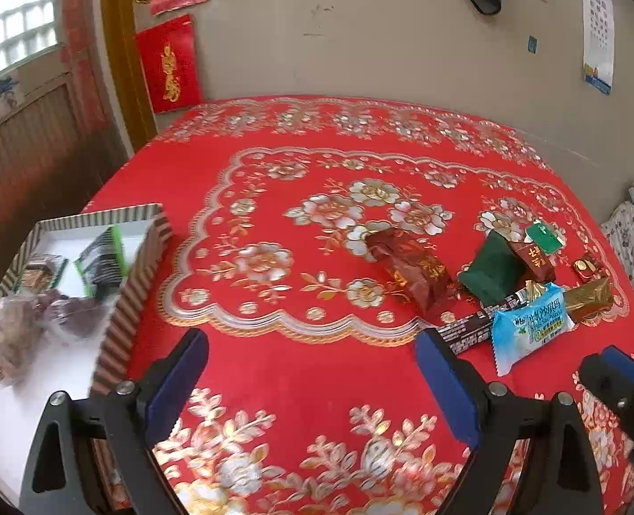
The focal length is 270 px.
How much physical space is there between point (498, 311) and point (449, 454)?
0.346 ft

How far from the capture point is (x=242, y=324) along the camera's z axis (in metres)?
0.186

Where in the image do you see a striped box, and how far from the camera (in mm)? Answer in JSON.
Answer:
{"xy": [132, 275], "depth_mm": 172}

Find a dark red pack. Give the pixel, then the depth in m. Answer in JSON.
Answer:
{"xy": [412, 271], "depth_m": 0.187}

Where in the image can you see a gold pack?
(590, 297)

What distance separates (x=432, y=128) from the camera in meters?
0.445

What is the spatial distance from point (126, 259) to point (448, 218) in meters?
0.333

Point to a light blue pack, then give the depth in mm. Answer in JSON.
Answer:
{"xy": [530, 324], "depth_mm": 151}

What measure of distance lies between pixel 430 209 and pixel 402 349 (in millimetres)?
167

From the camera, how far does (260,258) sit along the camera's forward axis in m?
0.227

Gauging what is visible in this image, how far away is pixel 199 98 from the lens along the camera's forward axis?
55.4 centimetres

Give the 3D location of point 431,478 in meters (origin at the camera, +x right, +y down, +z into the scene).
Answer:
(0.070, 0.133, 0.114)

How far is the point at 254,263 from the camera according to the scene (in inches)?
8.79

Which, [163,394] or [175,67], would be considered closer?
[163,394]

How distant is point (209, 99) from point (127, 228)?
508 mm

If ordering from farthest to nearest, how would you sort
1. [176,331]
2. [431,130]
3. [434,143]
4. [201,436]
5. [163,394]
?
[431,130] > [434,143] > [176,331] > [201,436] > [163,394]

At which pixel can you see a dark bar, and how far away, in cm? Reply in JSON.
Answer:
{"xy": [470, 331], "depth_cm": 16.9}

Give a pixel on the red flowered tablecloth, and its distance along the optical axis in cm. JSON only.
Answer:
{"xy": [314, 386], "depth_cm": 15.8}

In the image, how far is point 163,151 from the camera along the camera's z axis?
38.0 centimetres

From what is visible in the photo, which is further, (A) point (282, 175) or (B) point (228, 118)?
(B) point (228, 118)

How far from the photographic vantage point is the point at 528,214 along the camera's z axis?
0.284 m

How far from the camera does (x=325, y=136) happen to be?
39.3 cm

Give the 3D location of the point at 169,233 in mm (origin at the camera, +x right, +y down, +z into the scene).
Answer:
(-144, -24, 239)
